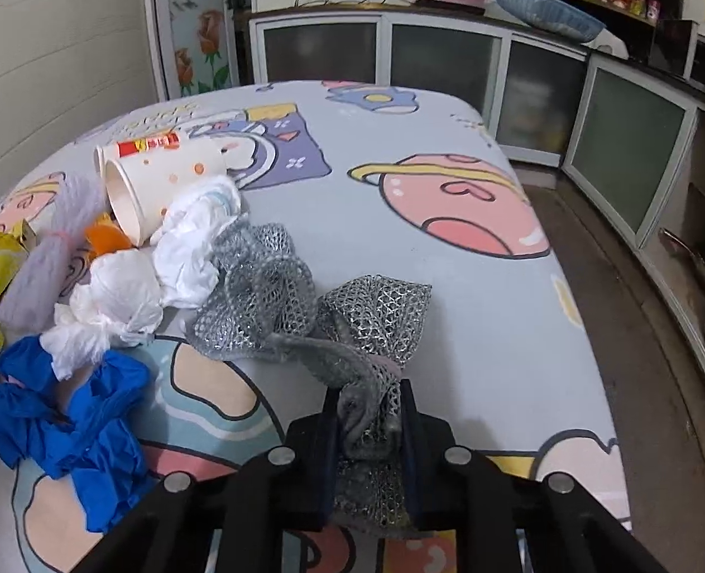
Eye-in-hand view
Input: Distance of point (518, 388) from the lens?
a. 228 millimeters
b. 142 millimeters
Output: b. 142 millimeters
Input: Based on this photo, what's the distance between point (518, 388) and point (148, 469)?
a. 246 millimeters
b. 119 millimeters
c. 171 millimeters
d. 83 millimeters
Output: c. 171 millimeters
Input: Report the depth value at point (148, 469).
a. 20 millimeters
b. 63 millimeters
c. 35 millimeters
d. 112 millimeters
Output: d. 112 millimeters
Input: Which lies at the greater depth: point (233, 141) or point (580, 105)?
a. point (233, 141)
b. point (580, 105)
Output: b. point (580, 105)
Input: Depth estimate for point (132, 492), please.
a. 231 millimeters
b. 88 millimeters
c. 54 millimeters
d. 143 millimeters
Output: b. 88 millimeters
Input: Let me know the depth of point (286, 342).
a. 114 millimeters
b. 60 millimeters
Output: a. 114 millimeters
